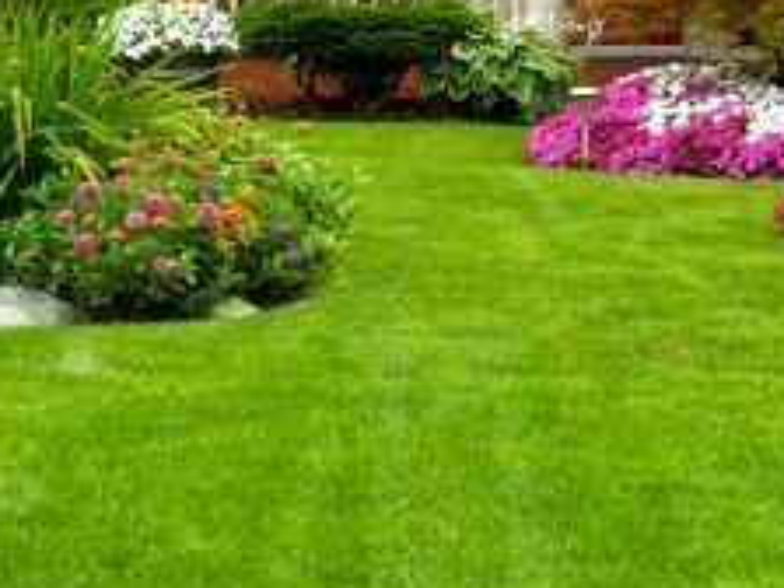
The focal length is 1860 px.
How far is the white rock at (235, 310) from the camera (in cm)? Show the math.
Endpoints: (209, 311), (260, 311)
Real span ≈ 17.5 cm
Span in pixels = 260 - 209 = 51 px
Distance from the camera = focal length * real span / span in pixels = 1860 * 17.5 / 51 = 638.2 cm
